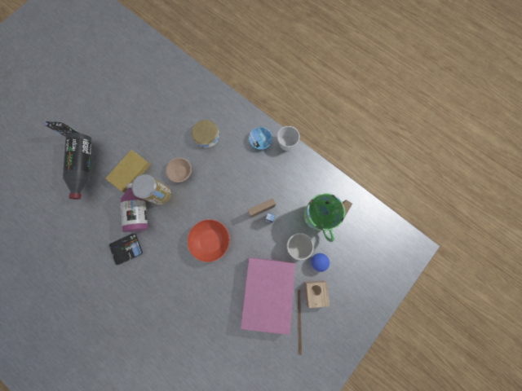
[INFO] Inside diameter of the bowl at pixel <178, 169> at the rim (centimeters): 7.2 centimeters
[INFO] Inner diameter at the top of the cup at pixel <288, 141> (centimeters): 6.4 centimeters
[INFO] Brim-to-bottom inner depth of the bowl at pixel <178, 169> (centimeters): 1.8 centimeters
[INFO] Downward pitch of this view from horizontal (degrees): 79°
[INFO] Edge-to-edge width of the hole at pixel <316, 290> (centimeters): 2.8 centimeters
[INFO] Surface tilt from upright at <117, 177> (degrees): 90°
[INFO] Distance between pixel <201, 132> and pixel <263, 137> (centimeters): 19.6 centimeters
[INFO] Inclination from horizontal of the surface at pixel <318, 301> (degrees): 0°
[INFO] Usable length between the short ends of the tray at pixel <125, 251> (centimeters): 7.7 centimeters
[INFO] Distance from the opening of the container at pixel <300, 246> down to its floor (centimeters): 4.7 centimeters
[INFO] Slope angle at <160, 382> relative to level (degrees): 0°
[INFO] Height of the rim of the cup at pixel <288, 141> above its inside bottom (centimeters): 4.8 centimeters
